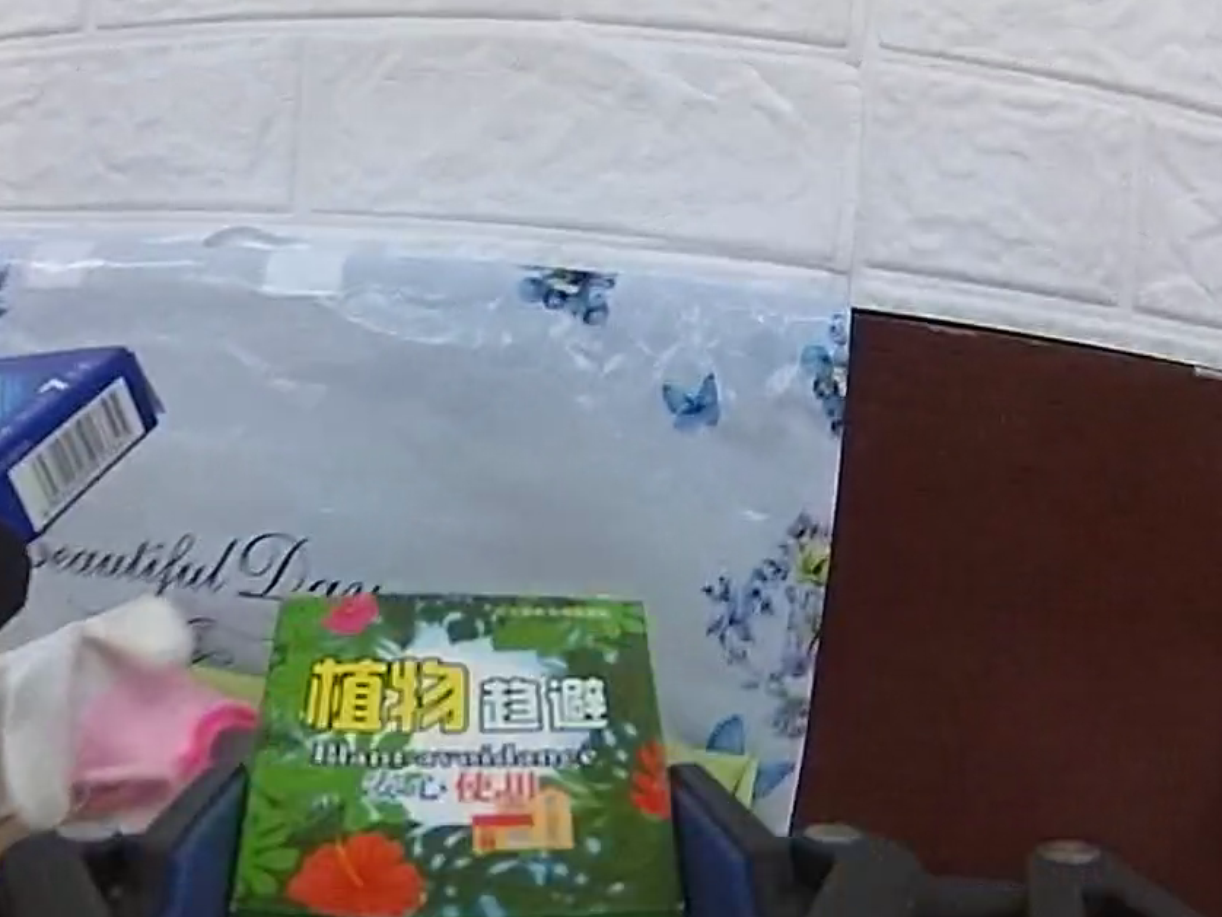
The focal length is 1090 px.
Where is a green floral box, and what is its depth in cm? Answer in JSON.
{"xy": [461, 764], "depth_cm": 13.6}
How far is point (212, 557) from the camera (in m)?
0.406
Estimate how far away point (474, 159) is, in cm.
37.0
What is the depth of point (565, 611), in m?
0.158
